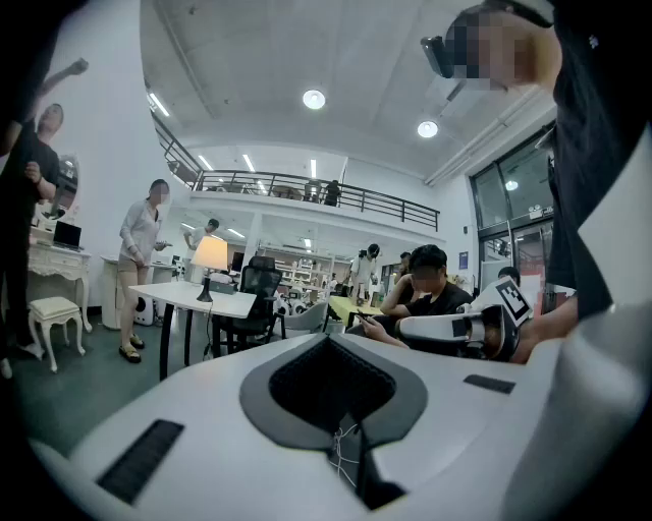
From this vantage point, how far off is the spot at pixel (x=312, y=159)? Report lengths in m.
about 4.61 m
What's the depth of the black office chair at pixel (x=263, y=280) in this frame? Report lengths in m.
about 1.74 m
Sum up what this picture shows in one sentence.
A wide-angle view shows several people standing and sitting in a bright, high-ceilinged room with desks, chairs and an upper level behind a railing.
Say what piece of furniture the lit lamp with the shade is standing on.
The lit lamp is on a white table with dark legs.
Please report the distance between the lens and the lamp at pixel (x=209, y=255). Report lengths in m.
about 0.69 m
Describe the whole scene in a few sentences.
A large white device with dark recesses fills the foreground, and a person wearing a head-mounted device leans in from the right. Behind it, a person in black sits, while others stand around a room furnished with tables, a stool and chairs. The space has white walls, ceiling lights and an upper level with a dark railing.
